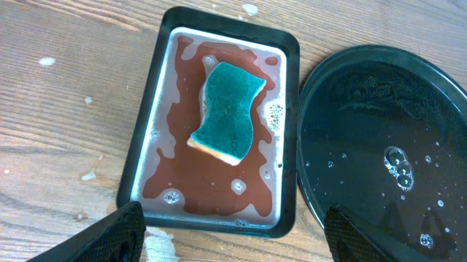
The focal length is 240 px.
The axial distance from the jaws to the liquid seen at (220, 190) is 148 millimeters.
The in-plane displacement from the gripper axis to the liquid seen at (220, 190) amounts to 18 millimeters left and 112 millimeters down.
